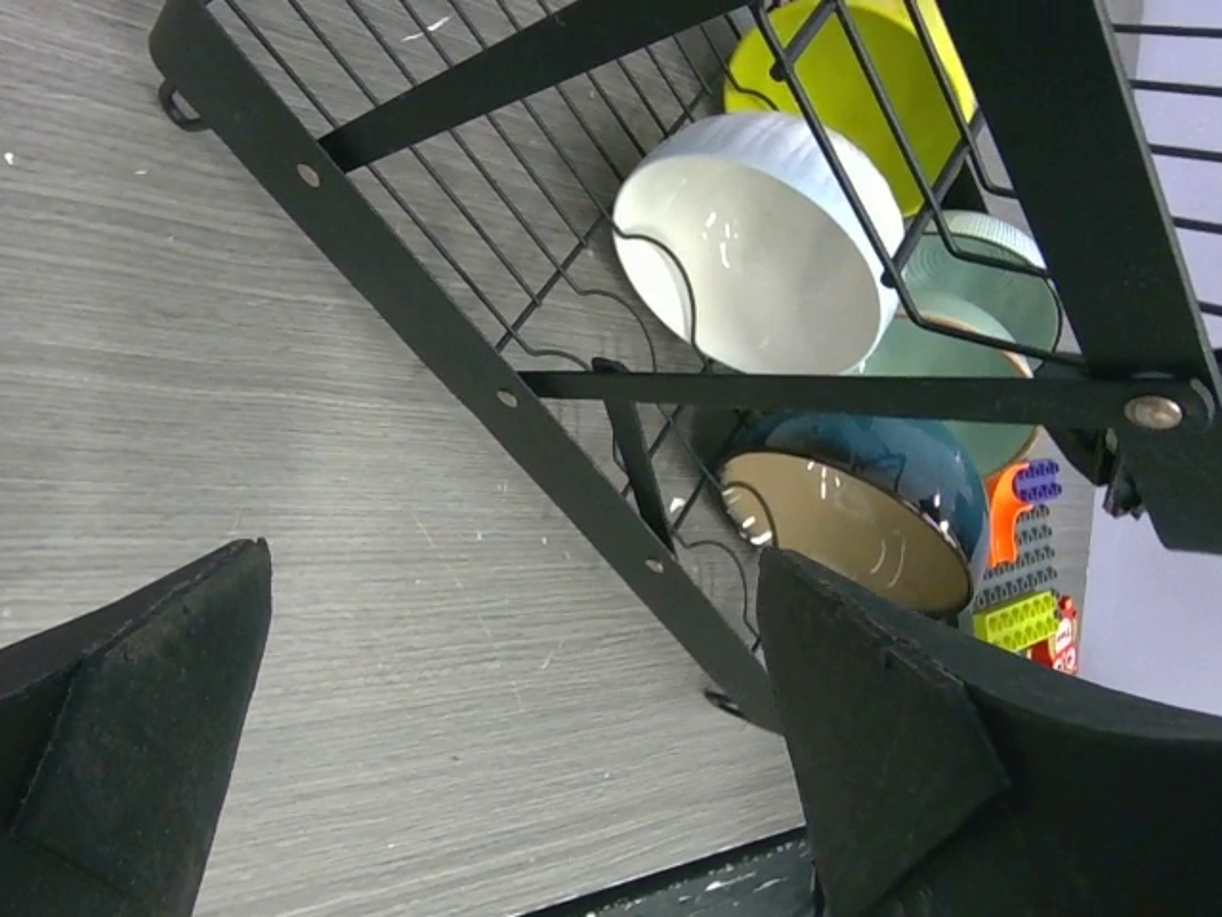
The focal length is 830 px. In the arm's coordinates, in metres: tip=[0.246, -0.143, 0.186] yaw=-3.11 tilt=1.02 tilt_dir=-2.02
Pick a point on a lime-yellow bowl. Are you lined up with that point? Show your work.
Lime-yellow bowl: pixel (831, 77)
Going straight down, the gripper lands at: (225, 508)
Error right in the image ≈ 0.246 m
Error up in the image ≈ 0.187 m
Image right, in the arm's axes = (cos(yaw), sin(yaw)) = (cos(-3.11), sin(-3.11)) = (-1.000, -0.032)
Image up, in the arm's axes = (-sin(yaw), cos(yaw)) = (0.032, -1.000)
Move = error right × image right + error up × image up = 0.246 × (-1.000, -0.032) + 0.187 × (0.032, -1.000) = (-0.240, -0.195) m
Goal = tip + move = (0.246, -0.143) + (-0.240, -0.195) = (0.006, -0.338) m
Length of the move = √((-0.240)² + (-0.195)²) = 0.309 m
Lined up (within 0.02 m)? 0.309 ≥ 0.02, so no
